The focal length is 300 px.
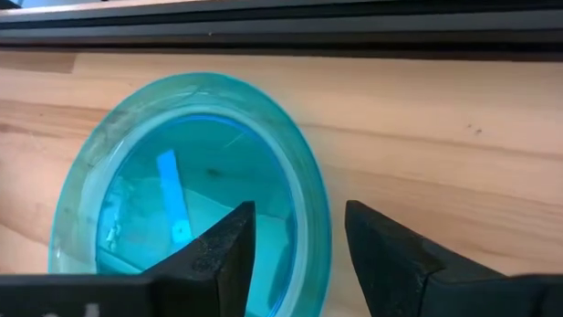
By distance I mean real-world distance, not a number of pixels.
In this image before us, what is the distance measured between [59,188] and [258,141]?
151 mm

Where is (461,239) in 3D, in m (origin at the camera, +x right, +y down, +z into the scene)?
(0.065, 0.029, 0.106)

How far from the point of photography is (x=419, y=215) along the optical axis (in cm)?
11.3

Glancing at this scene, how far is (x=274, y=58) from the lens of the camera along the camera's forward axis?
0.15m

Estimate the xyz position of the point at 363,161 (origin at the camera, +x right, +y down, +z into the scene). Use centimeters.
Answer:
(3.4, 0.1, 12.5)

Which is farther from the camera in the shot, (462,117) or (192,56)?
(192,56)

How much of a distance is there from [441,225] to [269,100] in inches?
3.64

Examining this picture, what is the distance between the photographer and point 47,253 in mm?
185

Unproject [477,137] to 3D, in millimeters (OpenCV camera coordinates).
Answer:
(74, -8, 111)

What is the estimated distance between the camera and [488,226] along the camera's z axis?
0.341 feet

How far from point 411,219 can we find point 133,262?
141 millimetres

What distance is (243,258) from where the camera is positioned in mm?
80

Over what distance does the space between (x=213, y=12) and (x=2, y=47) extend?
0.25 m

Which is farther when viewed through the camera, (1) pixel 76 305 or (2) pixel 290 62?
(2) pixel 290 62

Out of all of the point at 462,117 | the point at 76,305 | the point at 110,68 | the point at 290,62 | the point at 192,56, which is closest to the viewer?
the point at 76,305

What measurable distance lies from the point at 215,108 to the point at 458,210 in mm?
121

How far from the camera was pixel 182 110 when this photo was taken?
0.545 ft

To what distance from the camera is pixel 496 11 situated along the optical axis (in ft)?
0.35

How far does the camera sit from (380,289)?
79 mm

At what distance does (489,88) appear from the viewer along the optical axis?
0.371 feet

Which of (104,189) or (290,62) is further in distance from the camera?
(104,189)

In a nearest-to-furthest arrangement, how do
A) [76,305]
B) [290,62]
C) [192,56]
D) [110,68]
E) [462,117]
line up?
[76,305]
[462,117]
[290,62]
[192,56]
[110,68]

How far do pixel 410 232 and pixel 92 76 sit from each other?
0.23 meters
